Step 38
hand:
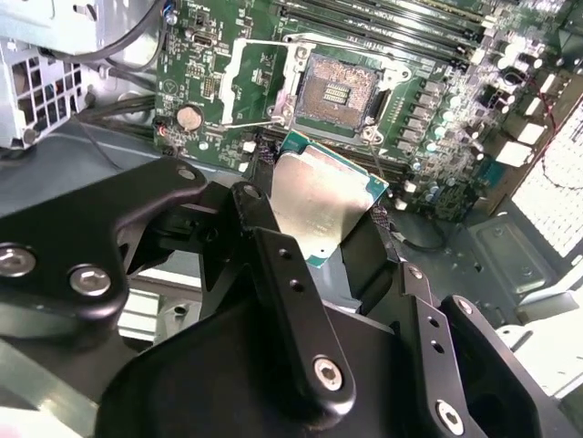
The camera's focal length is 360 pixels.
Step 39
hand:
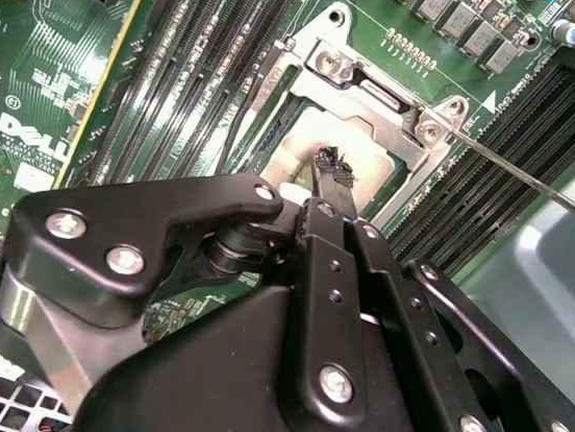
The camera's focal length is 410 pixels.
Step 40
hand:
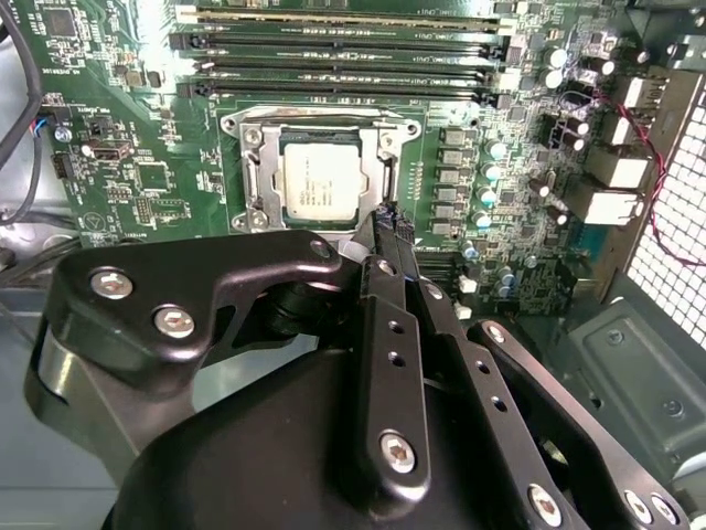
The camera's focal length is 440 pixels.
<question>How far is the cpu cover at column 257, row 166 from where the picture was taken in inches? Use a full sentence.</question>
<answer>In this image, the depth of the cpu cover at column 257, row 166 is roughly 9.1 inches.</answer>
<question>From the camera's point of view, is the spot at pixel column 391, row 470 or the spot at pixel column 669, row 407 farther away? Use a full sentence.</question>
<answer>Of the spot at pixel column 669, row 407 and the spot at pixel column 391, row 470, the one farther from the camera is the spot at pixel column 669, row 407.</answer>
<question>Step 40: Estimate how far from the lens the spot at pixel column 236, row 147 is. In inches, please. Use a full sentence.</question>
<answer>Along the camera's viewing axis, the spot at pixel column 236, row 147 is 9.1 inches out.</answer>
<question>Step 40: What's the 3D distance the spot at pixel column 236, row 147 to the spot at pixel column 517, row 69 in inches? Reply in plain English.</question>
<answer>Straight-line distance, the spot at pixel column 236, row 147 to the spot at pixel column 517, row 69: 5.7 inches.</answer>
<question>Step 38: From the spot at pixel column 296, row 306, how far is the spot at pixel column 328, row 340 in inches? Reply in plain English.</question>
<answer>Straight-line distance, the spot at pixel column 296, row 306 to the spot at pixel column 328, row 340: 0.4 inches.</answer>
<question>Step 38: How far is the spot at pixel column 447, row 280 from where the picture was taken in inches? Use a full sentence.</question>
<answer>The distance from the camera to the spot at pixel column 447, row 280 comes out to 11.3 inches.</answer>
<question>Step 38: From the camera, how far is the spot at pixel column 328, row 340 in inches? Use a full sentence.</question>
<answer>Relative to the camera, the spot at pixel column 328, row 340 sits at a depth of 2.7 inches.</answer>
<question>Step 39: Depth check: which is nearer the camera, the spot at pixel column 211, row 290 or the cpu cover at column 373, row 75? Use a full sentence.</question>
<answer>Comparing how far the spot at pixel column 211, row 290 and the cpu cover at column 373, row 75 are from the camera, the nearer is the cpu cover at column 373, row 75.</answer>
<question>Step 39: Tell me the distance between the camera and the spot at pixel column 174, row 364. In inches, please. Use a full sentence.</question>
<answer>The camera sees the spot at pixel column 174, row 364 at a depth of 2.4 inches.</answer>
